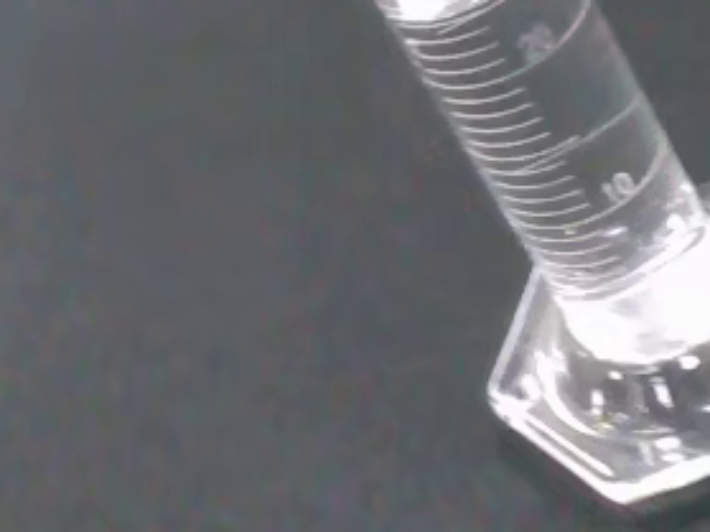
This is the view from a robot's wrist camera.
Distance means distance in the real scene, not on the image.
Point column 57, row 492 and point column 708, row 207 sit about 14cm from each other.
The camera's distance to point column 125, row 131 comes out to 39cm.
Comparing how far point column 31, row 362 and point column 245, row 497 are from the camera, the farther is point column 31, row 362.
